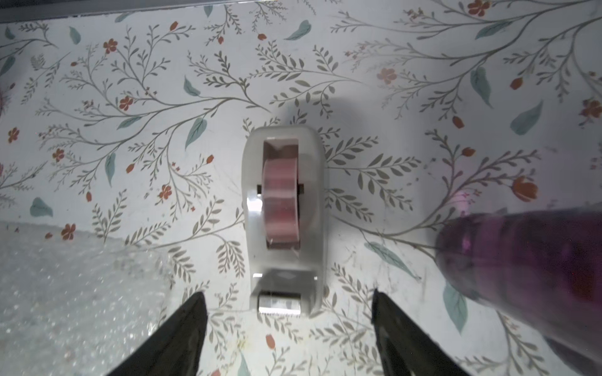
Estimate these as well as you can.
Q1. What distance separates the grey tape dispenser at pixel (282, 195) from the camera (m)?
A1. 0.122 m

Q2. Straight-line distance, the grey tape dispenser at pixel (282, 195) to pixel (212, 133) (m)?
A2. 0.117 m

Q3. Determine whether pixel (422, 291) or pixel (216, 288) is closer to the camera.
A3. Pixel (422, 291)

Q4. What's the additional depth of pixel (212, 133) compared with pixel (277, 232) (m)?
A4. 0.073 m

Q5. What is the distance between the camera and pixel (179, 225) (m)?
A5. 0.190 m

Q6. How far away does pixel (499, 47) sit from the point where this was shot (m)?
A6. 0.172 m

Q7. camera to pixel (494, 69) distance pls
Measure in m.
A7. 0.170 m

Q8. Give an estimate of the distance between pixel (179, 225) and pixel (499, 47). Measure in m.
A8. 0.304 m

